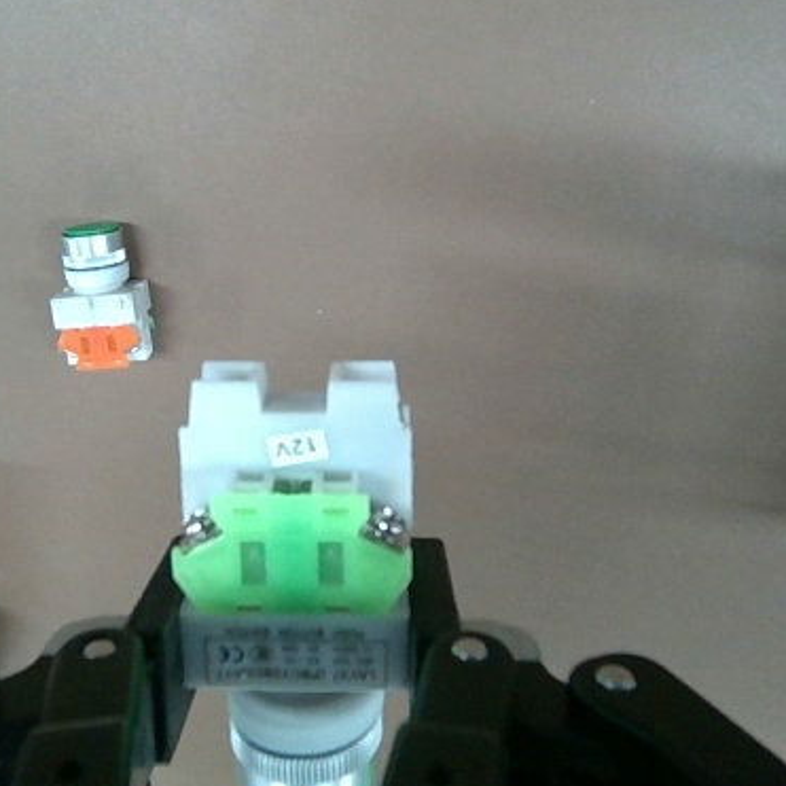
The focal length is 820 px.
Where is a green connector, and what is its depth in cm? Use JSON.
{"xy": [287, 551], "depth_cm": 13.1}
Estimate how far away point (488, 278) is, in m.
0.384
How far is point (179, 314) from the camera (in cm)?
39.0
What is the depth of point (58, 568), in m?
0.427
